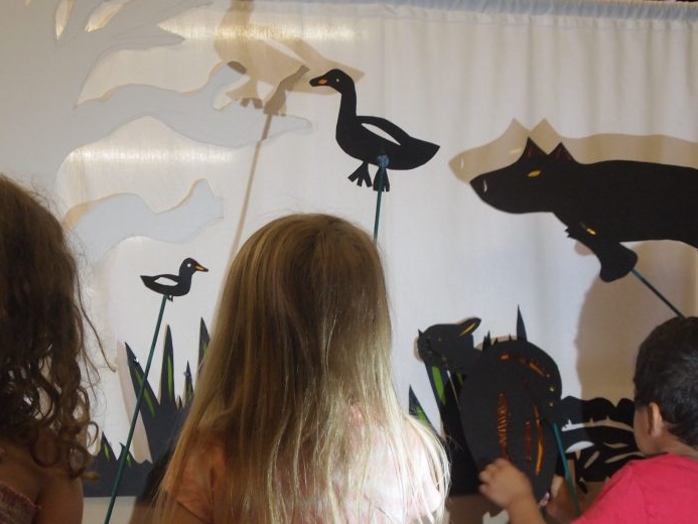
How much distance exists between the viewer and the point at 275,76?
2385 millimetres

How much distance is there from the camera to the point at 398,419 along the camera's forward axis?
5.03ft

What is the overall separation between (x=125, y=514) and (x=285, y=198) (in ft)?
2.33

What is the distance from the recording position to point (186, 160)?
2306 millimetres

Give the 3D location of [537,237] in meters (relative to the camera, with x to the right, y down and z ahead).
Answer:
(0.41, -0.05, 2.46)

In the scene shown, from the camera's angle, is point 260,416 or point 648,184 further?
point 648,184

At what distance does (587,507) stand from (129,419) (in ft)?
3.24

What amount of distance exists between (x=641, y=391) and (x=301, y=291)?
85 centimetres

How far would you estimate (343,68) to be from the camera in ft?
7.98

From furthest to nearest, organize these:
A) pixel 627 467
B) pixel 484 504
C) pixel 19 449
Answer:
pixel 484 504
pixel 627 467
pixel 19 449

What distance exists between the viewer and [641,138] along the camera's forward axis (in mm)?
2574

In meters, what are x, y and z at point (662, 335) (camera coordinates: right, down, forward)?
(0.58, 0.13, 2.11)

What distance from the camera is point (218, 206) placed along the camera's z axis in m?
2.30

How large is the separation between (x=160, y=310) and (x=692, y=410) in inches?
39.8

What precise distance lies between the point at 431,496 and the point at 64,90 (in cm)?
115

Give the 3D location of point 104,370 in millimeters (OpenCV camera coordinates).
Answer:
(-476, 210, 2178)

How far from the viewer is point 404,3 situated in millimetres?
2476

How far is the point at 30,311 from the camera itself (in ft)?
4.30

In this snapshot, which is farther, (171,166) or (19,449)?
(171,166)

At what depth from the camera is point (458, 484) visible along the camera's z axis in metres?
2.32

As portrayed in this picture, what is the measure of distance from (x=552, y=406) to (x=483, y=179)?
50 cm

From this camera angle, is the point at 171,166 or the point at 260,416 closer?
the point at 260,416

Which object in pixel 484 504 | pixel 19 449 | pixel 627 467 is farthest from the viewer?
pixel 484 504
